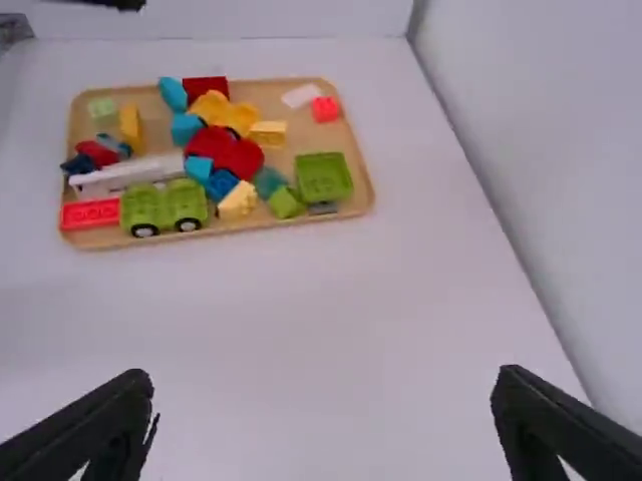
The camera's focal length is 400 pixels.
Is the green block seen at [324, 179] still farther away than 100 cm along the line the tool tip is pointing?
no
